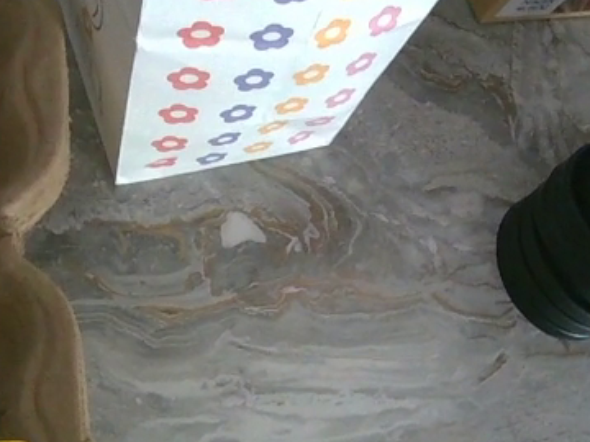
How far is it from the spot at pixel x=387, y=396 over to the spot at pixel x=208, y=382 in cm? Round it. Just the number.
9
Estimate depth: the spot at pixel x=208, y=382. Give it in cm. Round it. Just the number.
28
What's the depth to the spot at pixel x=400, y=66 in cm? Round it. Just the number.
38
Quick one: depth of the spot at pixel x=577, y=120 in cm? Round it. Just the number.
42
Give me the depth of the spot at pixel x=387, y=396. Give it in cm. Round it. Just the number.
30
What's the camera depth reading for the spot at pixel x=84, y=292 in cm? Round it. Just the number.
28
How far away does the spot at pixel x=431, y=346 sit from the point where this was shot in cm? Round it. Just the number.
32
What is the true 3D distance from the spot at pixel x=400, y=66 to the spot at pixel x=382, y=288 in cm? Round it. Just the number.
14
